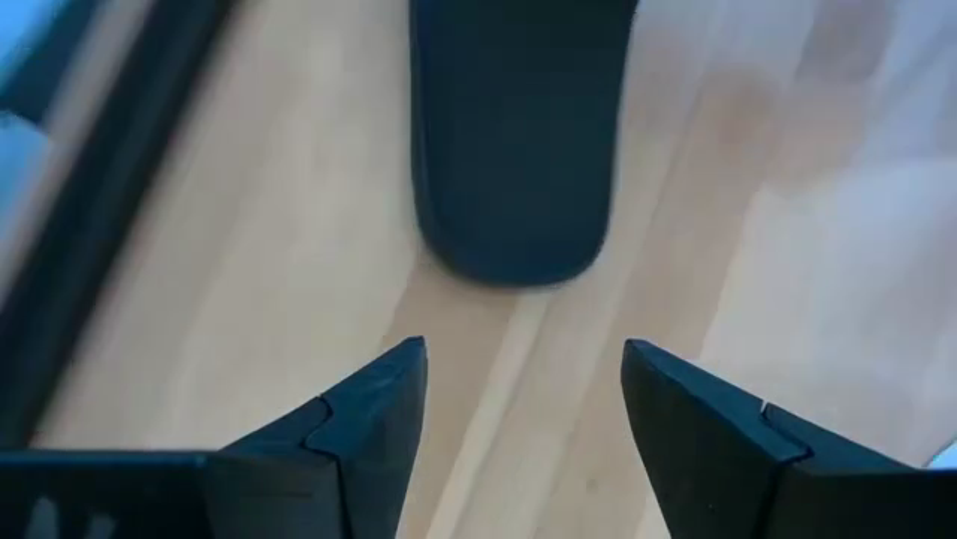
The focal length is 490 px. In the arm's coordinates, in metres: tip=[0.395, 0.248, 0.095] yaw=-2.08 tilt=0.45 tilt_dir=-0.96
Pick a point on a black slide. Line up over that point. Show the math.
Black slide: at (516, 59)
Where the gripper would land: (459, 332)
Offset right in the picture: about 0.024 m
Offset up in the picture: about 0.120 m
Picture right, in the arm's axes = (cos(yaw), sin(yaw)) = (cos(-2.08), sin(-2.08)) = (-0.487, -0.873)
Picture up, in the arm's axes = (-sin(yaw), cos(yaw)) = (0.873, -0.487)
Move = offset right * picture right + offset up * picture up = 0.024 * (-0.487, -0.873) + 0.120 * (0.873, -0.487) = (0.093, -0.079) m
Goal = tip + move = (0.395, 0.248) + (0.093, -0.079) = (0.488, 0.169) m
Length of the move = sqrt(0.093^2 + (-0.079)^2) = 0.122 m
Lined up already (within 0.02 m)? 0.122 >= 0.02, so no
